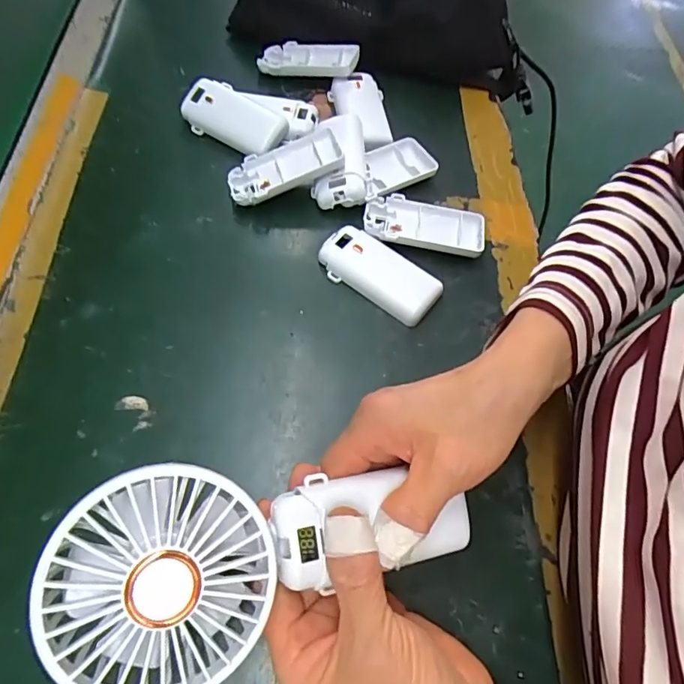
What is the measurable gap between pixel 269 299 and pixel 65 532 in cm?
21.5

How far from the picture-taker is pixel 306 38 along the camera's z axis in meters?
0.497

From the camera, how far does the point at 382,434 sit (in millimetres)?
226

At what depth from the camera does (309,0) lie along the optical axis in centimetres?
47.6

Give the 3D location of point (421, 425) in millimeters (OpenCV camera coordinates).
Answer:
(35, 37, 220)

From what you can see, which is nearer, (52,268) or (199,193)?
(52,268)

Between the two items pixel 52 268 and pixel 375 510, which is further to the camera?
pixel 52 268

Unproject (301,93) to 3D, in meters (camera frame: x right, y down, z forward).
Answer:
(-0.040, -0.243, 0.484)

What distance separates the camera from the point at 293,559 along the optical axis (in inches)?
8.39

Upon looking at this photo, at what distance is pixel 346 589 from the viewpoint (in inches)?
7.74

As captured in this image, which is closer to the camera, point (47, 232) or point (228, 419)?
point (228, 419)

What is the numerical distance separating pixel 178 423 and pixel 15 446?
9.6 cm

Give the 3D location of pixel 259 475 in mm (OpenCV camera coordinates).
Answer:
(-50, 82, 303)

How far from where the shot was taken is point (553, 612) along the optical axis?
27.6 centimetres

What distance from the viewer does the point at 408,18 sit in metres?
0.453

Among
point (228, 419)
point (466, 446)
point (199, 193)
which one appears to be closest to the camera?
point (466, 446)

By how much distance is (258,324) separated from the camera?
355 mm

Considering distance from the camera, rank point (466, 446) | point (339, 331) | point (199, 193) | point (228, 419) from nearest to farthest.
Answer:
point (466, 446), point (228, 419), point (339, 331), point (199, 193)

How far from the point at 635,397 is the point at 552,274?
80 mm

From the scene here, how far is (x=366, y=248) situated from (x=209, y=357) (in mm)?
142

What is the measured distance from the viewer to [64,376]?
328mm

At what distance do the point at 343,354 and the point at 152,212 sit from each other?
7.70 inches

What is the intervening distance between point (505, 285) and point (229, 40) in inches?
15.69
